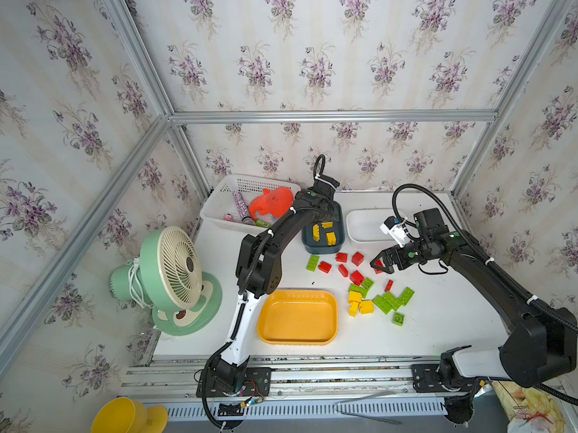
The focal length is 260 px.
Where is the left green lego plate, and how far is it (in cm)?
(311, 265), 99.5 cm
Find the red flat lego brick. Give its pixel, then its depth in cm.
(341, 269), 96.2 cm
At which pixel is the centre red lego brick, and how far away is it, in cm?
(356, 278), 93.8 cm
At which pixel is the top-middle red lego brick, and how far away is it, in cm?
(357, 258), 97.7 cm
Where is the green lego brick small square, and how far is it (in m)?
(367, 283), 0.923 m
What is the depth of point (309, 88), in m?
0.96
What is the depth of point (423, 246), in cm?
67.9
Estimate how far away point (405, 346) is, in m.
0.82
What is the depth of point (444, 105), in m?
0.99
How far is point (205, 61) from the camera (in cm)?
89.0
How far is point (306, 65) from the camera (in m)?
0.91
